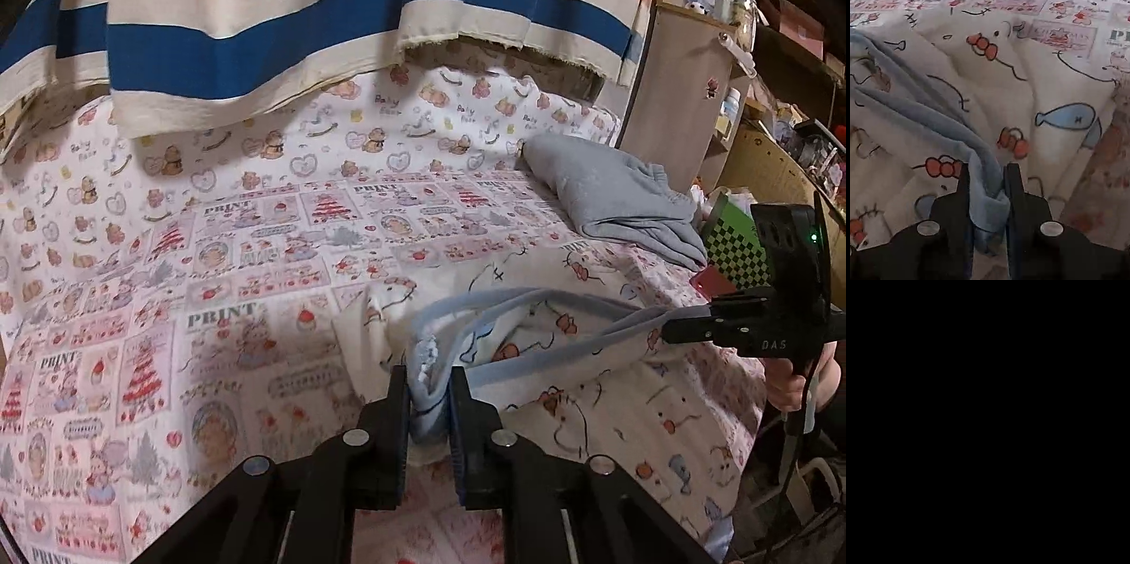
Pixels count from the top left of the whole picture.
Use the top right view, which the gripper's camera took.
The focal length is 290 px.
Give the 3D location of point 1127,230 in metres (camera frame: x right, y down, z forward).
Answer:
(0.067, 0.047, 0.128)

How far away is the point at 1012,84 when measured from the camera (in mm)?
169

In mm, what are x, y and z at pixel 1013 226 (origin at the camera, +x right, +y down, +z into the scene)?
(7, 27, 86)

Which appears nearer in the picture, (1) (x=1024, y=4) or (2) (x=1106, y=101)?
(2) (x=1106, y=101)

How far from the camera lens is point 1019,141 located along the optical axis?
0.487ft

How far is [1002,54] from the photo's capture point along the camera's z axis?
0.587 ft

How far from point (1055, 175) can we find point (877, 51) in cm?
14.7

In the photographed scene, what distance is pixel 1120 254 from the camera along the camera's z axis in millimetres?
72

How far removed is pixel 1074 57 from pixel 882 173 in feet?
0.45

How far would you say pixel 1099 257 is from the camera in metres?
0.07

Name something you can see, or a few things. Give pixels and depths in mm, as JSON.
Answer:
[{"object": "blue waistband", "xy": [916, 110], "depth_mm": 157}]

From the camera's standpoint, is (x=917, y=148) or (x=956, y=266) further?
(x=917, y=148)

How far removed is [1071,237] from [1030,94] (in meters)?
0.10

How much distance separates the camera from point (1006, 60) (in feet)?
0.58

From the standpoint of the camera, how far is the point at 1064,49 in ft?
0.65

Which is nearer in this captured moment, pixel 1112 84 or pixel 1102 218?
pixel 1102 218

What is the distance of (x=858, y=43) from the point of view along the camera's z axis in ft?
0.66

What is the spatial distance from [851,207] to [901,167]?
4.1cm
